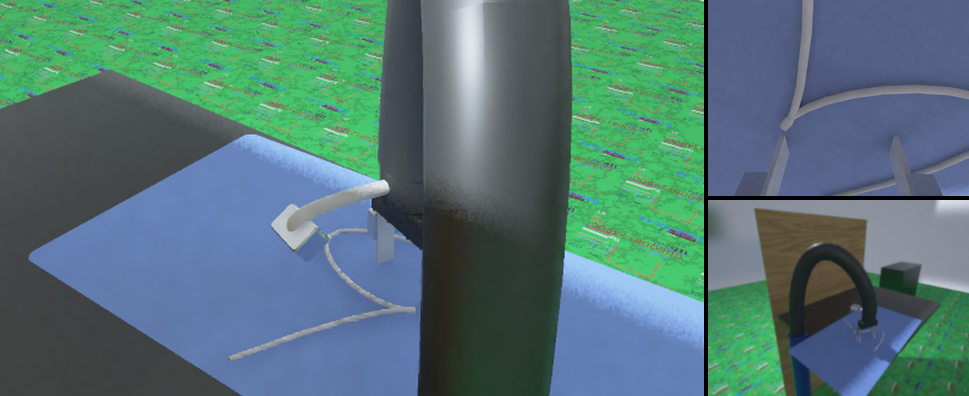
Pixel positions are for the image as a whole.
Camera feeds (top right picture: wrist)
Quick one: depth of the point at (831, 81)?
0.115 metres.
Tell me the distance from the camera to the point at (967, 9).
0.090 metres.
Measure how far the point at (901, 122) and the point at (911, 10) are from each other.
0.075 metres.
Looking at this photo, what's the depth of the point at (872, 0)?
0.089 metres.
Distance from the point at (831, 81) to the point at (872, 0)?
0.050 metres.
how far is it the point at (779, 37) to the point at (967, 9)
0.096 metres.
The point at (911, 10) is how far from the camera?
0.091 metres.
